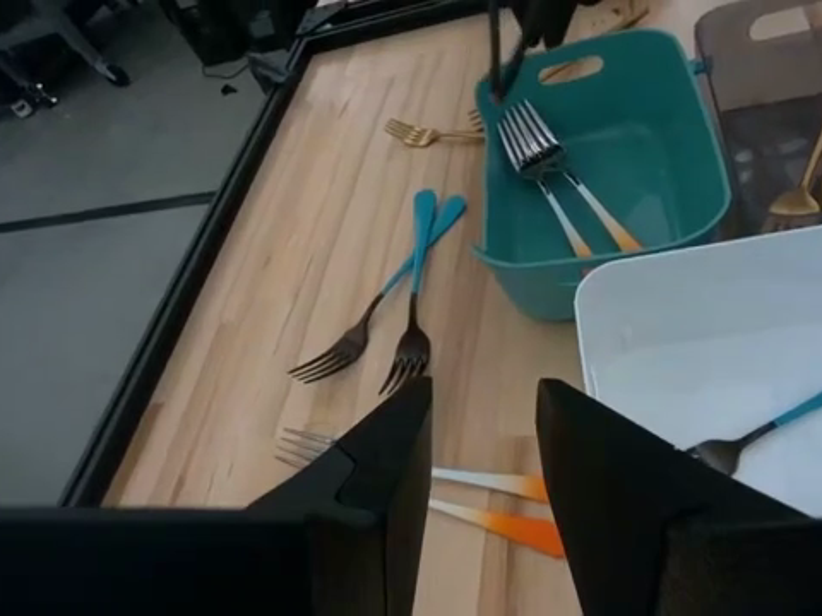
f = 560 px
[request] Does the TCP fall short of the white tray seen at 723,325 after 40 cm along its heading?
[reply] nope
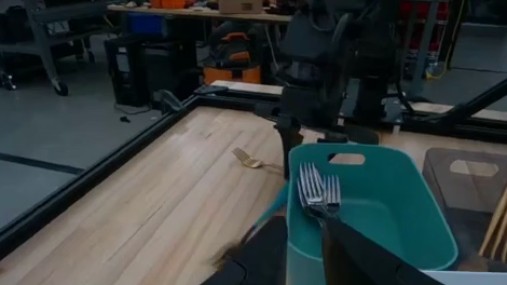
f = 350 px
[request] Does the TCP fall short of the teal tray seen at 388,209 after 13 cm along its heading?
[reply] yep
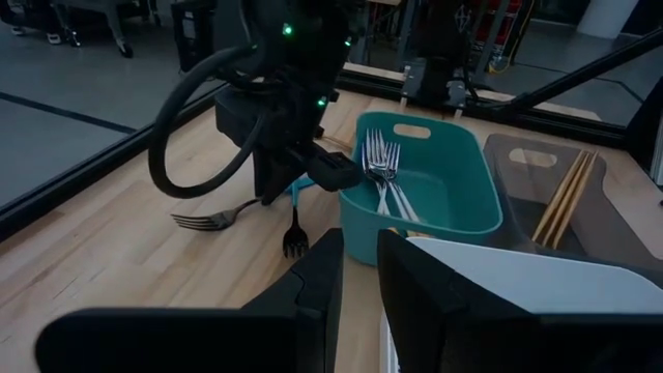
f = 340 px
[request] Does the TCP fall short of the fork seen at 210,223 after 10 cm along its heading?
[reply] yep
